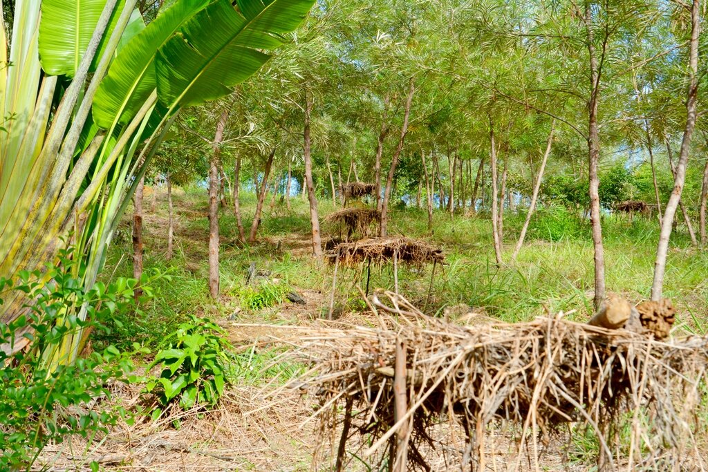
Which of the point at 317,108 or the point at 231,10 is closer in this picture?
the point at 231,10

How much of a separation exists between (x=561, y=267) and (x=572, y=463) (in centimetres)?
536

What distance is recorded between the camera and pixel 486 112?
29.0 feet

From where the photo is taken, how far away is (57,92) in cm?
409

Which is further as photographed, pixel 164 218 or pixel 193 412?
pixel 164 218

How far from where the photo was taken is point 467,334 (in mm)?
1440

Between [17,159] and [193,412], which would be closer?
[17,159]

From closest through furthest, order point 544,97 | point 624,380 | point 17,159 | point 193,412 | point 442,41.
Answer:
1. point 624,380
2. point 17,159
3. point 193,412
4. point 544,97
5. point 442,41

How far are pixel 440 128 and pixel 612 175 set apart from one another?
9.31 meters

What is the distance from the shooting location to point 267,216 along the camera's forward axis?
53.0ft

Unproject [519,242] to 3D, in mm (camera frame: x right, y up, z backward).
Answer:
(3326, -139, -9523)

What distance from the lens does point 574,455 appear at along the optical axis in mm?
3330

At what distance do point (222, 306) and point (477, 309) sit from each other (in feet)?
12.1

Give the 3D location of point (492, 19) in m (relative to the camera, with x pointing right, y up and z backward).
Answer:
(1.85, 2.89, -6.31)

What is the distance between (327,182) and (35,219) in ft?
75.3

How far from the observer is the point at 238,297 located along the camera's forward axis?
7.75 meters

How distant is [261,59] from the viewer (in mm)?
3793

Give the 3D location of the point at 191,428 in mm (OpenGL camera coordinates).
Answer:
(-1380, -1635, -4020)

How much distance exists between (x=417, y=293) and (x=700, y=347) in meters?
6.51

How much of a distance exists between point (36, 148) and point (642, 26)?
5.90 meters

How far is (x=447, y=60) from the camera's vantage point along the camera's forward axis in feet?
28.4

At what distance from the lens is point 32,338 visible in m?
3.23

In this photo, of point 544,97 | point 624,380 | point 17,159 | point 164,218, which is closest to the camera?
point 624,380
